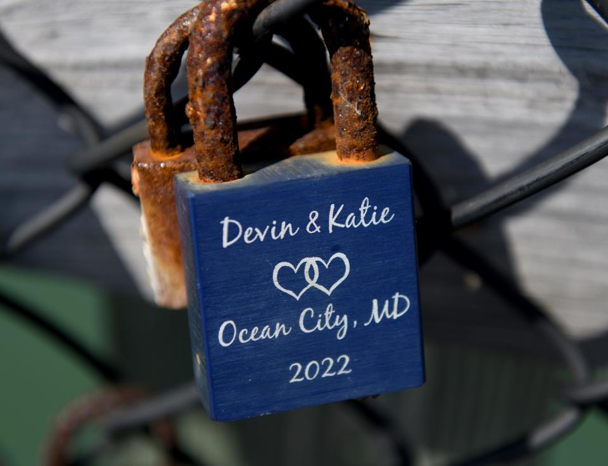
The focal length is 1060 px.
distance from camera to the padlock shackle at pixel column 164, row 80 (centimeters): 19
